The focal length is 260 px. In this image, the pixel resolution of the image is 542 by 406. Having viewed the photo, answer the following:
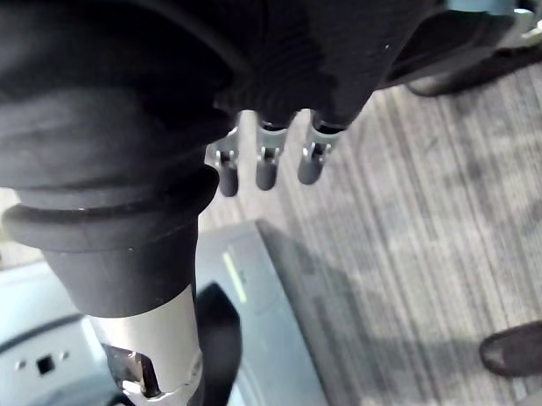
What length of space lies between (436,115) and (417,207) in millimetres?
177

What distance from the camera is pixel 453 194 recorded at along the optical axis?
520 millimetres

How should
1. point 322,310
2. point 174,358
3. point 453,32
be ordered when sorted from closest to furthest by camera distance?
point 174,358
point 453,32
point 322,310

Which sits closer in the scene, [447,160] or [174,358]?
[174,358]

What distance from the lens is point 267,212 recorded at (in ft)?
2.18

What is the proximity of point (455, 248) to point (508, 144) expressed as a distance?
8.01 inches

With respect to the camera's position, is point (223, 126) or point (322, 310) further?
point (322, 310)

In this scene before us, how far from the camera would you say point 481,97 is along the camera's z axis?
0.49 m

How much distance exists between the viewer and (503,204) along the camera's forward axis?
49.4 centimetres

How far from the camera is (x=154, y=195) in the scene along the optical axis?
0.172ft

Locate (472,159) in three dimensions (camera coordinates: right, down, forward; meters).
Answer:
(0.368, -0.078, 0.503)

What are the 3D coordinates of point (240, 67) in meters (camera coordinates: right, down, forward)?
(-0.007, -0.031, 0.061)

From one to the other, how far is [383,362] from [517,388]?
244 millimetres

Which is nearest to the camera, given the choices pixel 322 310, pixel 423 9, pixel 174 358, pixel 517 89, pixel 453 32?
pixel 423 9

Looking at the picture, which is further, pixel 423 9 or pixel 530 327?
pixel 530 327

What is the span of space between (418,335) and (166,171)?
68.7cm

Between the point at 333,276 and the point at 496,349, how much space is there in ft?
1.08

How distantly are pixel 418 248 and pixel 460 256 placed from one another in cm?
7.3

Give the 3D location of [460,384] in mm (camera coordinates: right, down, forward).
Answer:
(396, 381, 548)

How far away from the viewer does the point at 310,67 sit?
0.228 feet

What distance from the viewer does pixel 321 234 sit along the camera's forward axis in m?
0.63

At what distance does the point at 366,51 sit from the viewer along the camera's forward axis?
0.212 ft

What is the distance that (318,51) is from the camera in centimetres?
6.4
